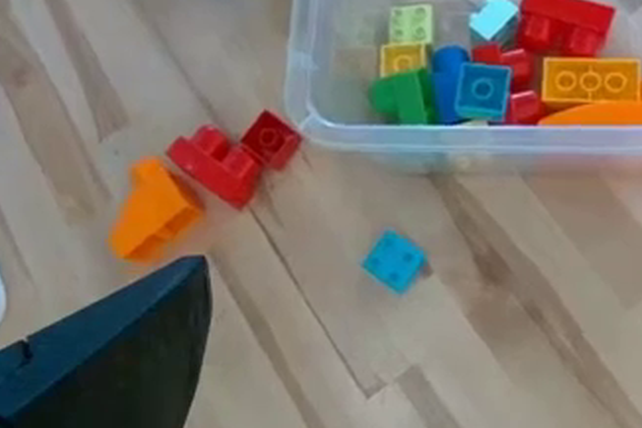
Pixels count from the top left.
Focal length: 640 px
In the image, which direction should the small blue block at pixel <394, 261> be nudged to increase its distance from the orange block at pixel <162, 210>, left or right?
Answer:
right
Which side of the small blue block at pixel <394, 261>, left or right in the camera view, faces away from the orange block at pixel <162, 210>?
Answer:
right
